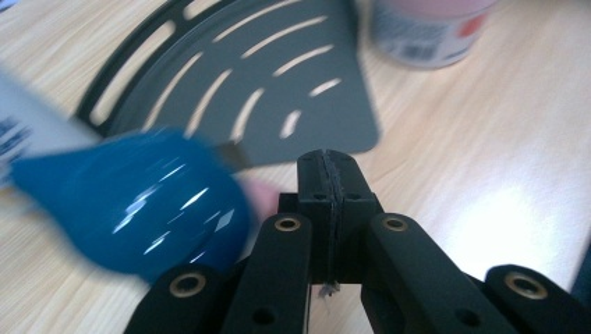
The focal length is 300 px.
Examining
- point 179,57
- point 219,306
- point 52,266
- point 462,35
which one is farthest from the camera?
point 179,57

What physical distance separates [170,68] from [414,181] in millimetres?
239

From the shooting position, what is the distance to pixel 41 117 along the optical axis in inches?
4.92

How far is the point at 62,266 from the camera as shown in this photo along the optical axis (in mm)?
208

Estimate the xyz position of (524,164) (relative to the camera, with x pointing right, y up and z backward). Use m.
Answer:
(0.160, 0.001, -0.207)

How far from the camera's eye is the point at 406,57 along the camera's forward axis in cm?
25.3

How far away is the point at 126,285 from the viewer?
19.7cm

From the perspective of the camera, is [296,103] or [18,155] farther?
[296,103]

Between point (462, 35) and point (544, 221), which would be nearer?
point (544, 221)

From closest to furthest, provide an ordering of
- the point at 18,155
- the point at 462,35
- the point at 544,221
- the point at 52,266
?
the point at 18,155, the point at 544,221, the point at 52,266, the point at 462,35

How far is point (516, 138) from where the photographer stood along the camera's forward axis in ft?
0.712

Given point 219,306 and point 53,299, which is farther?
point 53,299

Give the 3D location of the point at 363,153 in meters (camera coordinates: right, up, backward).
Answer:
(0.051, 0.009, -0.224)

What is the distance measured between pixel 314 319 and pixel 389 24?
0.221 meters

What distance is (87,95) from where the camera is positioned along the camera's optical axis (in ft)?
0.781

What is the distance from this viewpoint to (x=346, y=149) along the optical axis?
226 mm

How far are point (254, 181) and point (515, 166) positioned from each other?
0.183m

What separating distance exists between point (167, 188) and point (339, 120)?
0.150m

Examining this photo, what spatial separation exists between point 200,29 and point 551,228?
33.3cm

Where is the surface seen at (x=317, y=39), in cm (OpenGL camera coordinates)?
(2.2, 11.9, -28.2)

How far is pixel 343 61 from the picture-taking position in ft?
0.873

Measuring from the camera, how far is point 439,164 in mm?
214
